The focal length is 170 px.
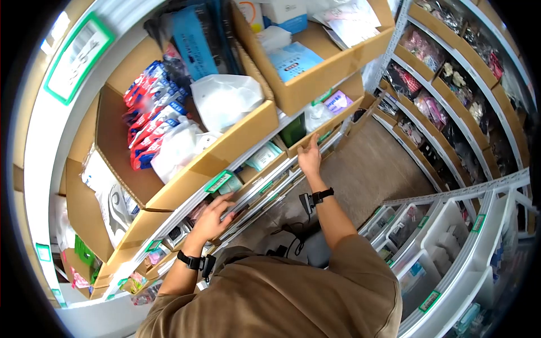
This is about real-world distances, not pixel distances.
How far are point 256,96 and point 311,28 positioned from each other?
39.6 centimetres

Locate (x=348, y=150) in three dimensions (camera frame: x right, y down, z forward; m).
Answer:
(0.709, -0.163, 1.682)

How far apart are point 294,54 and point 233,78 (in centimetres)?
22.0

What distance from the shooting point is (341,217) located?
1.491ft

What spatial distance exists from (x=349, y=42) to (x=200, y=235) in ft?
2.003

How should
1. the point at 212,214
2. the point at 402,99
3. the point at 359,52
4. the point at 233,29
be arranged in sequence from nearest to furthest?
the point at 233,29 < the point at 359,52 < the point at 212,214 < the point at 402,99

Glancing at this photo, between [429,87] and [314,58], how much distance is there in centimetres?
102.7

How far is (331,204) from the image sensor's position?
0.483m

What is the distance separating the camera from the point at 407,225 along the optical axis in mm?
854

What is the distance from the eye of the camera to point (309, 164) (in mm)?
545

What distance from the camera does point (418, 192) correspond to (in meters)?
1.573

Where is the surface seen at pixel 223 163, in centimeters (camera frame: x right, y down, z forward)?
(-10.8, -0.7, 32.1)

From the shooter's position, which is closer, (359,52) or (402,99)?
(359,52)

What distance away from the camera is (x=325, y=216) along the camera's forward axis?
18.74 inches

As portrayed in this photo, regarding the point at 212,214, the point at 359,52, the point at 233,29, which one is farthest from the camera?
the point at 212,214

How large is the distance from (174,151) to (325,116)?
0.557 meters

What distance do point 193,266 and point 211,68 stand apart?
46.1 centimetres

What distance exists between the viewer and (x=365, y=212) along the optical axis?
4.775 ft

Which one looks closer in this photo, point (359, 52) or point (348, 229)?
point (359, 52)

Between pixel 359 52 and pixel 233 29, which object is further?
pixel 359 52

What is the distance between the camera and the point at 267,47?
370 millimetres

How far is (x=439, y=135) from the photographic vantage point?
94.6 cm

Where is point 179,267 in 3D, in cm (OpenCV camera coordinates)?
(-25.3, 25.5, 33.3)
